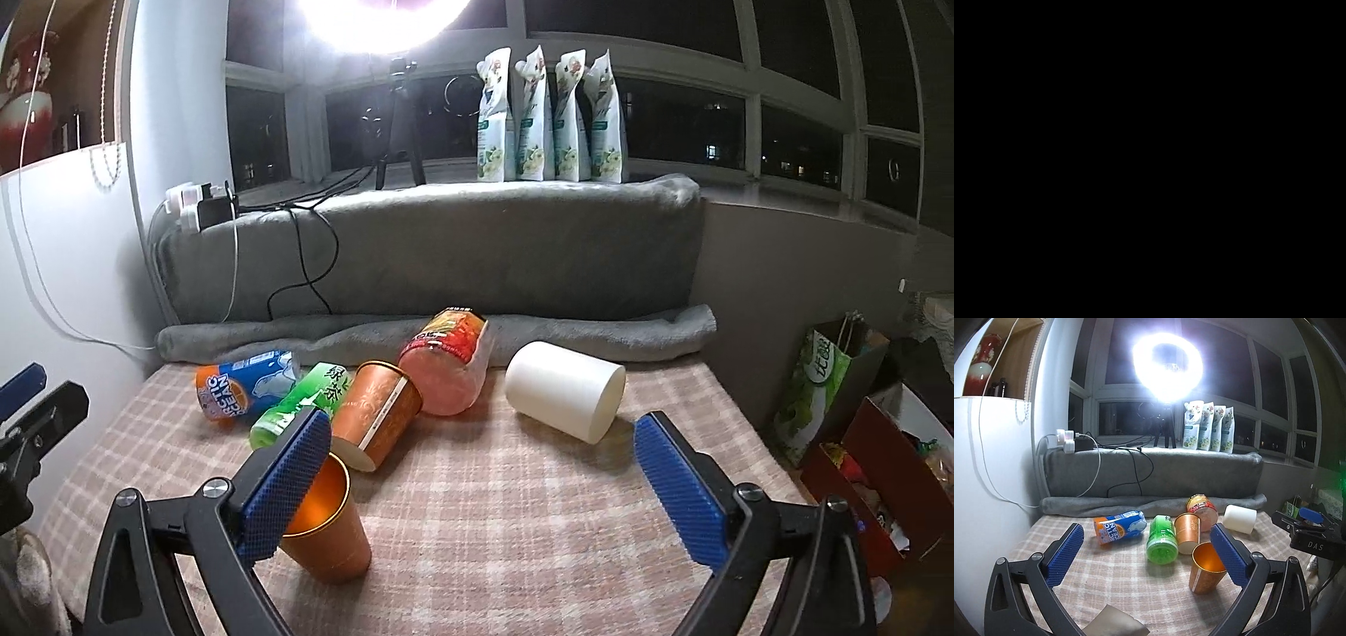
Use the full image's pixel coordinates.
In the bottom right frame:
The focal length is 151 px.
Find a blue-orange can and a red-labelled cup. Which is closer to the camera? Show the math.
Blue-orange can: pixel (1119, 530), depth ~ 32.9 cm
Red-labelled cup: pixel (1201, 511), depth ~ 36.8 cm
Comparison: 32.9 < 36.8
Closer to the camera: blue-orange can
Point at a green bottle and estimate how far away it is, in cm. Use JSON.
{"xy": [1162, 539], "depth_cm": 27.4}
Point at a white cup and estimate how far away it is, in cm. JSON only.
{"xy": [1239, 521], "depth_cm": 34.9}
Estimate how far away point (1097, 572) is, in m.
0.249
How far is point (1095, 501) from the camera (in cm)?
44.7
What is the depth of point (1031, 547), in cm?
26.9
